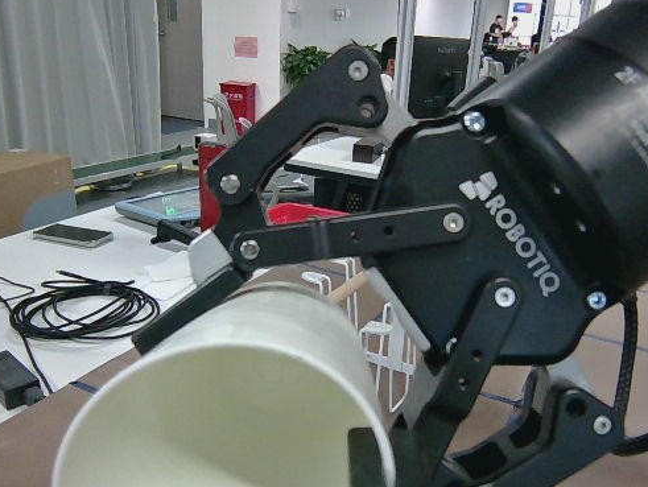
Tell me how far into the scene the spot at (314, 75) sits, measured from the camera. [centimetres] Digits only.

17.1

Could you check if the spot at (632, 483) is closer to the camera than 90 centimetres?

yes

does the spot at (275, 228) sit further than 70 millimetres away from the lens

yes

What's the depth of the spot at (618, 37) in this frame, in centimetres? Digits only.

16.3

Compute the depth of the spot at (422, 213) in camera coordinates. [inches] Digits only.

6.6

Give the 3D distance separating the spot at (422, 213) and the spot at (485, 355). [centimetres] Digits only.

4.4

